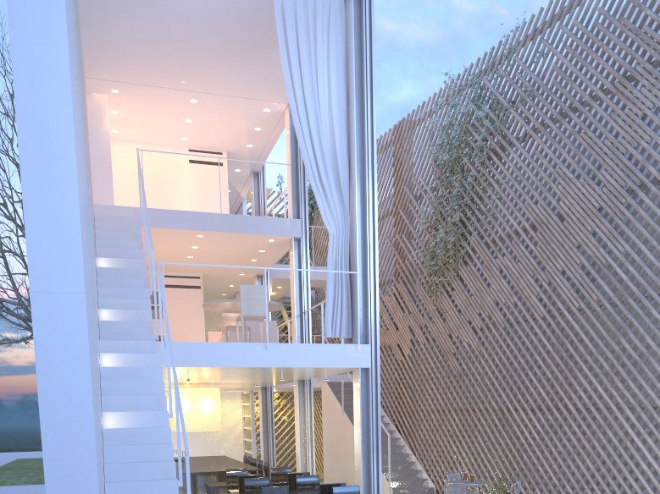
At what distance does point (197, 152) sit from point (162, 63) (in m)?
1.83

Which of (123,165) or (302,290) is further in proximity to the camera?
(123,165)

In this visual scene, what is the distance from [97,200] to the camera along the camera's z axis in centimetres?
688

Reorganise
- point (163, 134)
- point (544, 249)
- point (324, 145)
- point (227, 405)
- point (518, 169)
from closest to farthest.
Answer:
1. point (324, 145)
2. point (544, 249)
3. point (518, 169)
4. point (163, 134)
5. point (227, 405)

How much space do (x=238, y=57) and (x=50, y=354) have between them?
13.7 feet

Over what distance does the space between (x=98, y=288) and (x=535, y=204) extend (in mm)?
3632

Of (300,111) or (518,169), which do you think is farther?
(518,169)

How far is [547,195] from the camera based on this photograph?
20.1ft

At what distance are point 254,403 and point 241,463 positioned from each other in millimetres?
3074

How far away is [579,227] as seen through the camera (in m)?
5.71

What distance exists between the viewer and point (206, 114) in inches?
296

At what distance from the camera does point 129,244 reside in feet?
20.1

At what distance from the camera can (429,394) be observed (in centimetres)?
760

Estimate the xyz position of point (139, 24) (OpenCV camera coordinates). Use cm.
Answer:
(-137, -149, 602)

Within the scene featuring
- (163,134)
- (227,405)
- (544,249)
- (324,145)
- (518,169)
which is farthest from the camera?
(227,405)

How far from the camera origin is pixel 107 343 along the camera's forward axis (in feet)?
15.0

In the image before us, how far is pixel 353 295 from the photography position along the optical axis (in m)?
5.22

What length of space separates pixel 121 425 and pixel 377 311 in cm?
201

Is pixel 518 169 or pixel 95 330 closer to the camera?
pixel 95 330

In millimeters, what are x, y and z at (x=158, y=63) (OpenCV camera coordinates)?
(-1366, -1364, 6582)

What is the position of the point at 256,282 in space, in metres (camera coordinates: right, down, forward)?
(-0.88, 0.43, 8.77)

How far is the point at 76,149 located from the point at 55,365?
0.86 meters

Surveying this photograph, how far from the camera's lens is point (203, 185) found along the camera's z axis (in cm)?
828
